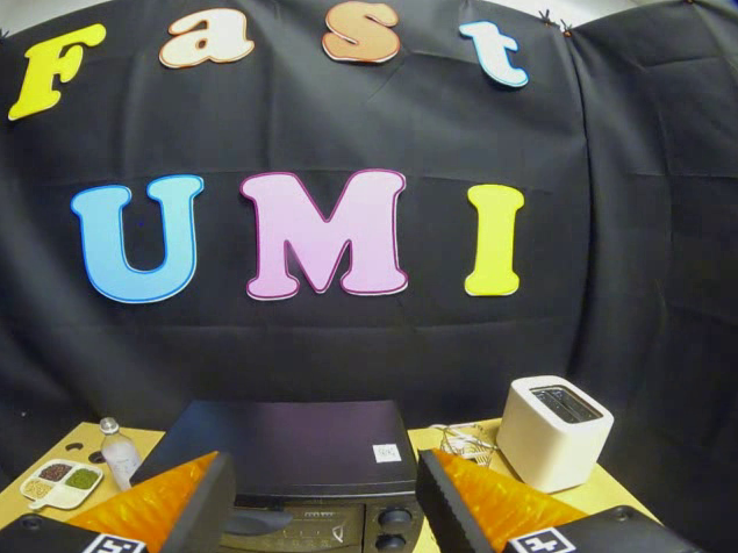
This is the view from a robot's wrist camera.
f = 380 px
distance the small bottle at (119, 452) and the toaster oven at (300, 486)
31.0cm
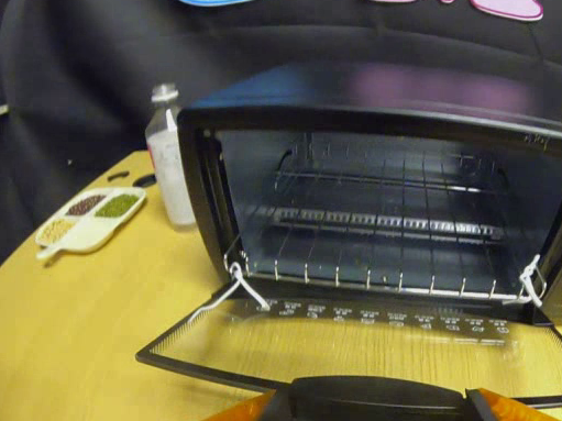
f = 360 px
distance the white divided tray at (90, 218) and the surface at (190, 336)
30.0cm
